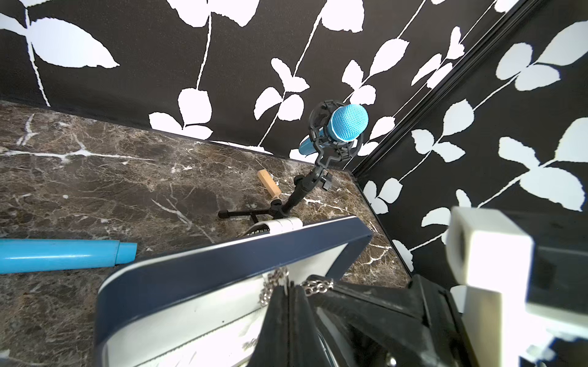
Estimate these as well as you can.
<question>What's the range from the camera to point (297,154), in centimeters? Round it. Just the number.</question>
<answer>69</answer>
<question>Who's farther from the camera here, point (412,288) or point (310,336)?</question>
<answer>point (412,288)</answer>
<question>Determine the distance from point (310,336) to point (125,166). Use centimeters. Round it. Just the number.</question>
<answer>43</answer>
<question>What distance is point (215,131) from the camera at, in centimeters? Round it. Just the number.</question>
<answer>54</answer>
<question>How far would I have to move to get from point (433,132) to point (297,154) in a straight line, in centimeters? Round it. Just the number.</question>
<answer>45</answer>
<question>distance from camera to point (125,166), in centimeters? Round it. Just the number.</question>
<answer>37</answer>
